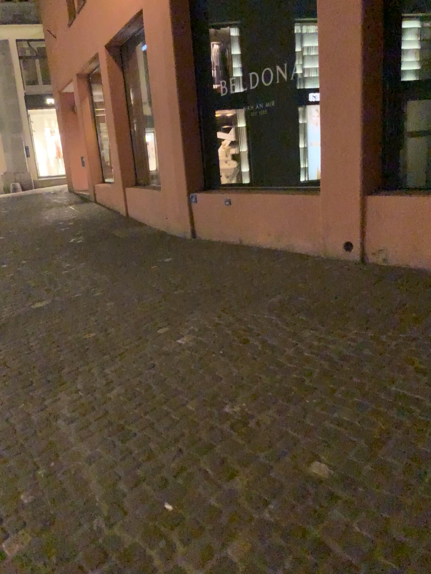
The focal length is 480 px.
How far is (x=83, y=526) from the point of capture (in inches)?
70.7

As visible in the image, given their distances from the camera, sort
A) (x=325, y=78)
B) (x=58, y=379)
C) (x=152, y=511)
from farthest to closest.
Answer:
1. (x=325, y=78)
2. (x=58, y=379)
3. (x=152, y=511)

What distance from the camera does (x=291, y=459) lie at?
1990 millimetres

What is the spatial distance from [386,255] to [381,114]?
4.35 ft

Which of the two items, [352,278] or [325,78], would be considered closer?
[352,278]

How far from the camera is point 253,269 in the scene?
4789mm

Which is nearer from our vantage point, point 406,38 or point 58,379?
point 58,379

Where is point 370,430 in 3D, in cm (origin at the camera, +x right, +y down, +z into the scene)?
(68, 66, 210)

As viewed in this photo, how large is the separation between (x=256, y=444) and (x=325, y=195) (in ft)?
11.0

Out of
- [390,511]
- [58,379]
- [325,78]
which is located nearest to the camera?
[390,511]

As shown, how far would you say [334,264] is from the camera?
181 inches

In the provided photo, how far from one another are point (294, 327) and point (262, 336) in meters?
0.24

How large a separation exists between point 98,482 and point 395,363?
1649 mm

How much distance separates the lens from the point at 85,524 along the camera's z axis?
1.80 m

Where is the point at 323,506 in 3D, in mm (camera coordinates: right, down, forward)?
(389, 809, 1714)

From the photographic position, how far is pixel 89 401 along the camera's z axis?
2699mm

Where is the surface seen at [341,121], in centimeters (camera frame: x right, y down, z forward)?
(121, -153, 458)

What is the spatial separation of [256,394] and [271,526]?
2.93 ft

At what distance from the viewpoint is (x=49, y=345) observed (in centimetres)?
361

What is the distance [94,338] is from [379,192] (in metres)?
2.91

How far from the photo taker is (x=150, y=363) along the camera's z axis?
3057mm

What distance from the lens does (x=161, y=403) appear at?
8.39ft

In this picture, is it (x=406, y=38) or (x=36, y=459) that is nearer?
(x=36, y=459)
